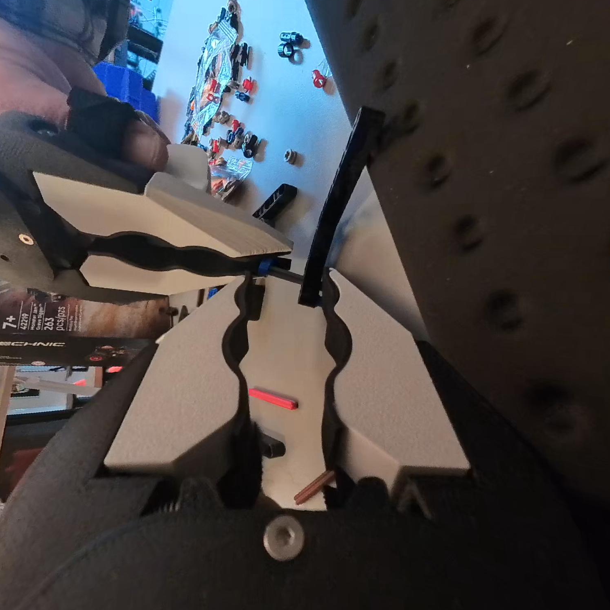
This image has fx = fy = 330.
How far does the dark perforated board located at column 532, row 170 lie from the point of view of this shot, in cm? The depth of the dark perforated board located at column 532, row 170 is 7 centimetres.
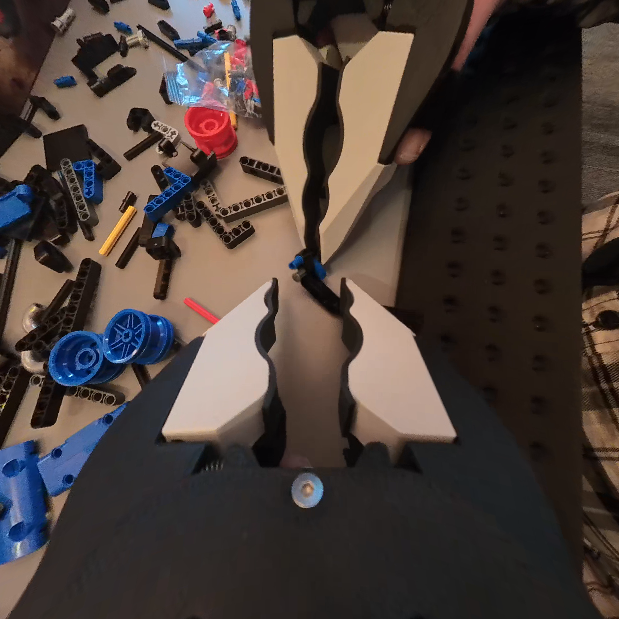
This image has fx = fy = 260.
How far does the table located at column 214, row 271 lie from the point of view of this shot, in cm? The depth of the table located at column 214, row 271 is 18 centimetres.
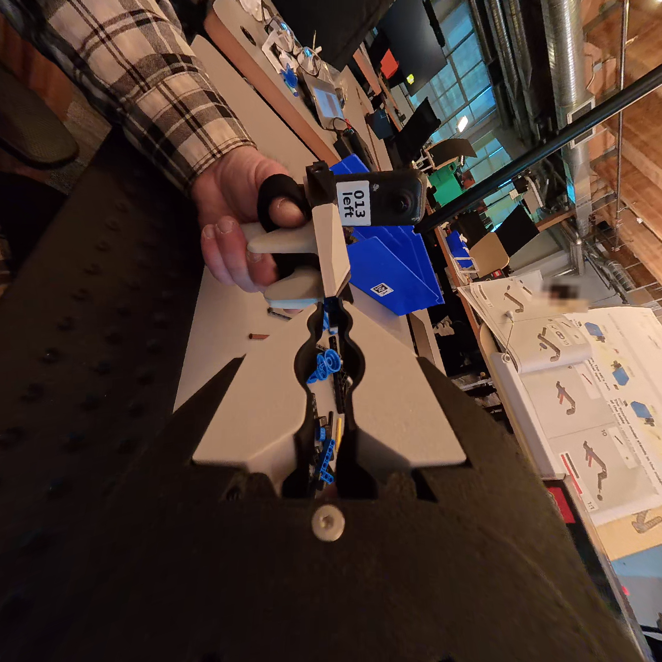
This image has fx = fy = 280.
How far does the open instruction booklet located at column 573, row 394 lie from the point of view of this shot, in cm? The depth of the open instruction booklet located at column 573, row 394 is 41 centimetres.
